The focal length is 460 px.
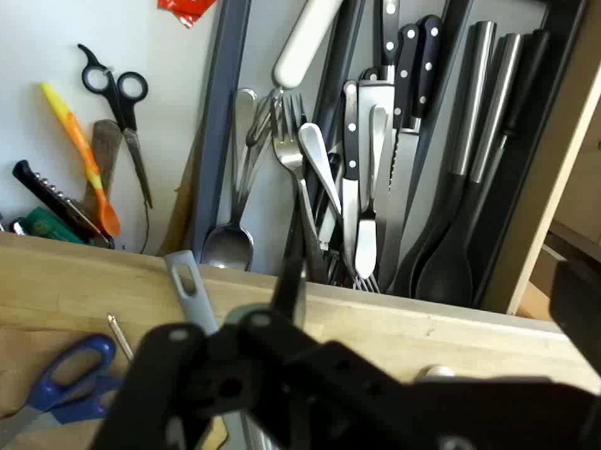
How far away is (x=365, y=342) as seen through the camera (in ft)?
1.221

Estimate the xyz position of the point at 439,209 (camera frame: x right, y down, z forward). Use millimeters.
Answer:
(162, -18, 524)

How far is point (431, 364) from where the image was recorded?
1.260ft

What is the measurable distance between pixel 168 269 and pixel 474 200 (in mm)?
341

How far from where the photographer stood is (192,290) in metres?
0.346

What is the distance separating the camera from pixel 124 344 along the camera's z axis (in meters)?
0.355

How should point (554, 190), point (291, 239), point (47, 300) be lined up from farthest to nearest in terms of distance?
point (291, 239) → point (554, 190) → point (47, 300)

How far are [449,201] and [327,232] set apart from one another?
0.143 metres

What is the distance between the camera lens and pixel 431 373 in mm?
380

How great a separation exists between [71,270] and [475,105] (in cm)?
40.1

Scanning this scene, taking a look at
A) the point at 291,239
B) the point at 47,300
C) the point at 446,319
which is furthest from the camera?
the point at 291,239

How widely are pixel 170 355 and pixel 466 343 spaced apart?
33.3 cm

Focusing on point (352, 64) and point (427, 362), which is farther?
point (352, 64)

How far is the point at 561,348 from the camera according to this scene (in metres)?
0.389

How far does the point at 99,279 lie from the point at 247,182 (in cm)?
20.2

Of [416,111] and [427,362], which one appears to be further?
[416,111]

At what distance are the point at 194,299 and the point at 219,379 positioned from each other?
23.8 cm

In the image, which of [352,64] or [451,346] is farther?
[352,64]

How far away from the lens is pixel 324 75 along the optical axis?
1.560 feet

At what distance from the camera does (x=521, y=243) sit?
0.478 meters

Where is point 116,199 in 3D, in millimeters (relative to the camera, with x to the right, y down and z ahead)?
(-199, -28, 521)

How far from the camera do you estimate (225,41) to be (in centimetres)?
43.7

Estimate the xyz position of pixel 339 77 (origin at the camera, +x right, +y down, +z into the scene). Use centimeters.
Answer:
(4.0, -15.1, 46.7)
